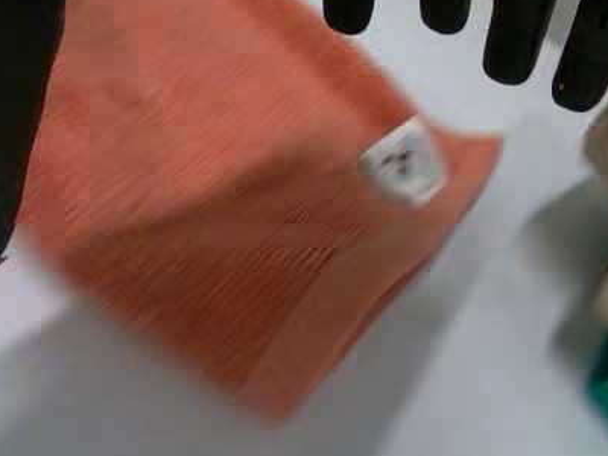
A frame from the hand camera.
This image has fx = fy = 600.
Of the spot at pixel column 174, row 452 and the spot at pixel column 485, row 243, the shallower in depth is the spot at pixel column 174, row 452.
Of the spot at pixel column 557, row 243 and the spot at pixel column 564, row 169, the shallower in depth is the spot at pixel column 557, row 243.
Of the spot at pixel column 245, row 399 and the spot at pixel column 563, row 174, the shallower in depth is the spot at pixel column 245, row 399.
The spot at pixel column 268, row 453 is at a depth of 6.8 inches.
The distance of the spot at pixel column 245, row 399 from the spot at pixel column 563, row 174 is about 12.2 inches.
